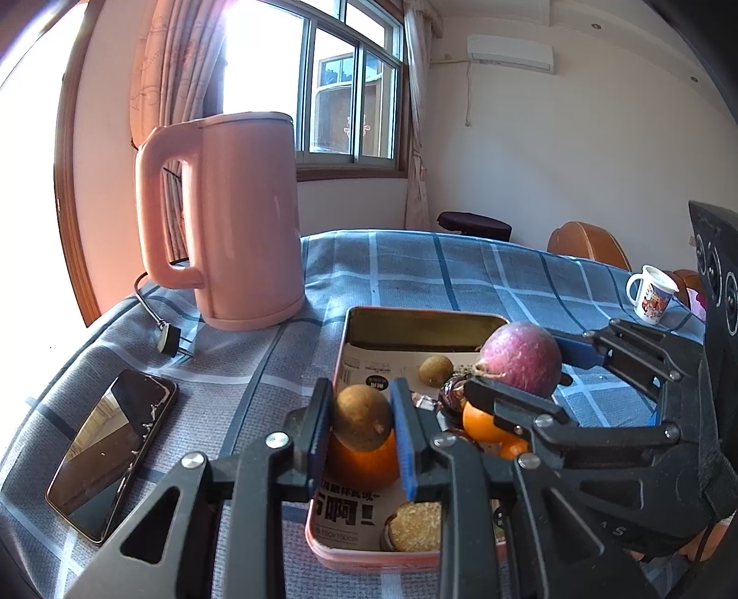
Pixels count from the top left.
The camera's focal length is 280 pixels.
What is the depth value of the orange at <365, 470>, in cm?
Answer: Approximately 13 cm
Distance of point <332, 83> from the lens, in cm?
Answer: Approximately 127 cm
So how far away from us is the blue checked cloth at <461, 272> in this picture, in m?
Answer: Approximately 0.39 m
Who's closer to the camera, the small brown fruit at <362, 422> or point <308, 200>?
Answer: The small brown fruit at <362, 422>
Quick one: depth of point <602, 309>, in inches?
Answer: Approximately 15 in
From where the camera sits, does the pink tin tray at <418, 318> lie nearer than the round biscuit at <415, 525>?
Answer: Nope
